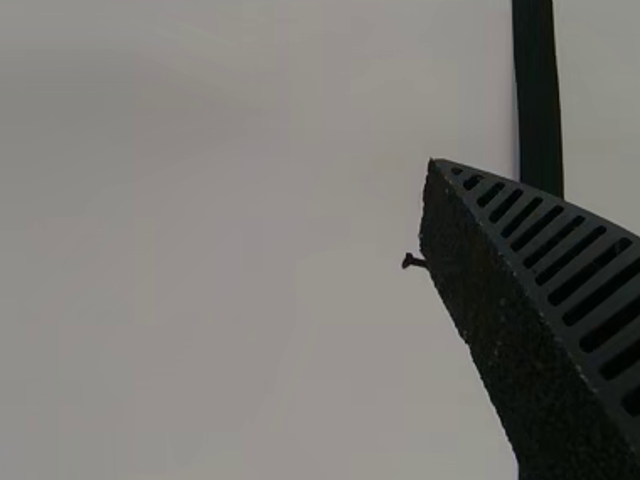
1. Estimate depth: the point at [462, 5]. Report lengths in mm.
Approximately 394 millimetres.
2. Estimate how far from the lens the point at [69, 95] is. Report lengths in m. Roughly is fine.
Somewhere near 0.34 metres.
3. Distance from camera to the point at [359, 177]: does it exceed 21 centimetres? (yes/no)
yes
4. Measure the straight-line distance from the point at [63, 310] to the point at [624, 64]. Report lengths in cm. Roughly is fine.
Estimated: 34 centimetres.
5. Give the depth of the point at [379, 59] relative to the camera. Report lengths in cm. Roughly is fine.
37 centimetres.
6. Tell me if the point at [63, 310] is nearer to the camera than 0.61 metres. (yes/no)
yes
